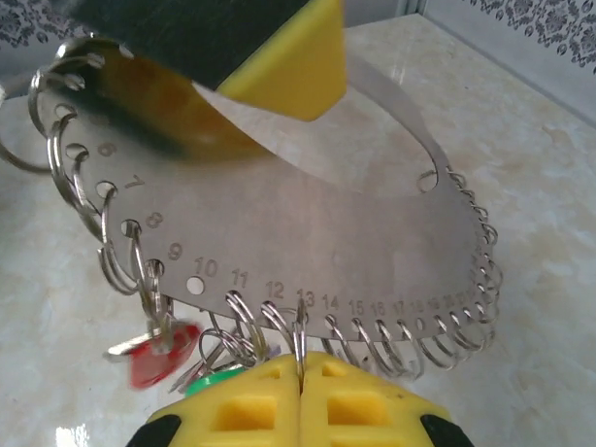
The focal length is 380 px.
Q: the spot at (583, 327) further than 70 cm from cam
(Y/N)
A: N
Q: Of the spot at (592, 157) and the spot at (120, 27), which sits deeper in the scene?
A: The spot at (592, 157) is deeper.
Q: From the camera's point of view, is the spot at (585, 218) more than 30 cm away? (Y/N)
A: Y
Q: Is the spot at (66, 205) more remote from the camera than the spot at (320, 17)? (Y/N)
A: Y
Q: is the spot at (518, 80) closer than 100 cm to the camera
(Y/N)
A: Y
